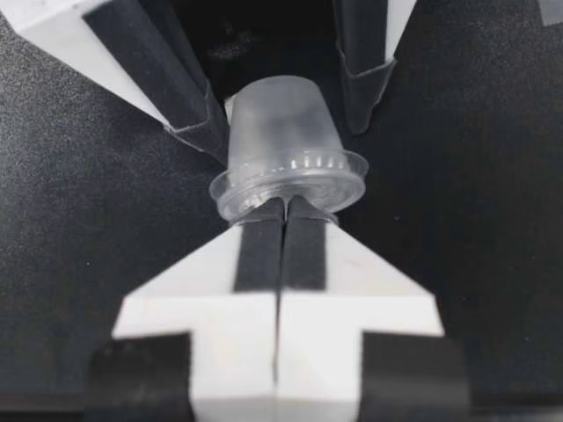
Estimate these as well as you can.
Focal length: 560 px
### Say how far point x=176, y=132 is from point x=71, y=223. In cm, please. Roughly is fine. Write numbers in words.
seven centimetres

### Say how far point x=126, y=272 is from point x=79, y=381. In cm, please. Roughly is fine. Write numbers in words.
five centimetres

### Say how far point x=77, y=361 is from point x=135, y=69. In cm, please. Roughly is fine. Write numbers in words.
twelve centimetres

